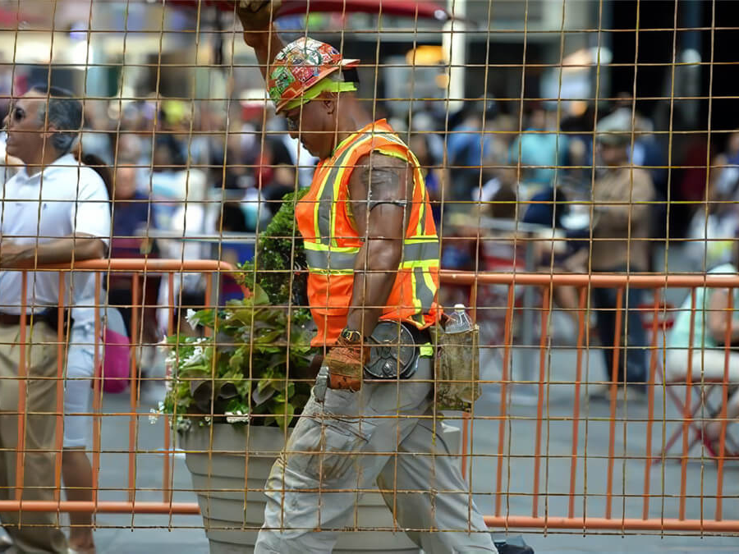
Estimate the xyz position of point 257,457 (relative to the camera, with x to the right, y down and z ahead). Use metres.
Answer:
(-0.42, 0.68, 9.53)

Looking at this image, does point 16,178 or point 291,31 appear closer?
point 291,31

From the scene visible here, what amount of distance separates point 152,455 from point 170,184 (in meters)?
12.5

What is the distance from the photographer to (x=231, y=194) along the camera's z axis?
28.4 metres

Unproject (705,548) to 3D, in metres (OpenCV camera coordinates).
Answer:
(1.63, 1.32, 12.30)

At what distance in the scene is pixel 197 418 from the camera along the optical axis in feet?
32.2

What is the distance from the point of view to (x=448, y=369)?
8.56 m

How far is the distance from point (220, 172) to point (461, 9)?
534 cm

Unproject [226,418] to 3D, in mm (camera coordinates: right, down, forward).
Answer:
(-545, 540, 9620)

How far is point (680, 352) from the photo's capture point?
1682 centimetres

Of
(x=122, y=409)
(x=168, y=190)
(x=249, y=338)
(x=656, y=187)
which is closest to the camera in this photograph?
(x=249, y=338)

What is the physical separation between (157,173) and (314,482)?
851 inches

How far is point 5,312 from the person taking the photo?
37.5 ft

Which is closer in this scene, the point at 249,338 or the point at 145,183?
the point at 249,338

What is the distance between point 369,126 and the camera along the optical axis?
336 inches

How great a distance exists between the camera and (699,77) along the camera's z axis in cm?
4584

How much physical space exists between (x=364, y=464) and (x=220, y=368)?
151 centimetres

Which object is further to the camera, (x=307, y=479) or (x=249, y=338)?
(x=249, y=338)

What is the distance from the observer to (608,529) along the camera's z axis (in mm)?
10924

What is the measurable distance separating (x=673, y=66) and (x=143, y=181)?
22.8m

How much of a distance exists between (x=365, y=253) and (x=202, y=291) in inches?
579

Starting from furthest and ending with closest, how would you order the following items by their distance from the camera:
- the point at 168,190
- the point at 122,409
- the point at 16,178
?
the point at 168,190, the point at 122,409, the point at 16,178

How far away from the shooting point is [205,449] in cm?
981
